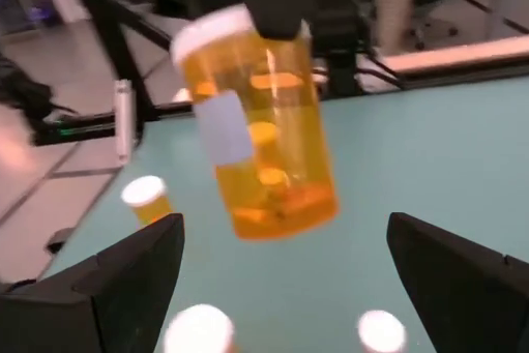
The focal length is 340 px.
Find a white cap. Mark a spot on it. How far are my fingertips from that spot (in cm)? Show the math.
Where the fingertips would meet: pixel (285, 225), depth ~ 10.9 cm
White cap: pixel (200, 331), depth ~ 22.2 cm
Ahead = object depth - fingertip depth = 22.2 - 10.9 = 11.3 cm
Right of the fingertips ~ -4.6 cm
Down from the fingertips ~ 9.1 cm
Distance = sqrt(ahead**2 + right**2 + down**2) = sqrt(11.3**2 + (-4.6)**2 + 9.1**2) = 15.2 cm
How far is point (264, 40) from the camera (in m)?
0.092
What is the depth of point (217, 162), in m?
0.106
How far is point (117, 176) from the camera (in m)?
0.524
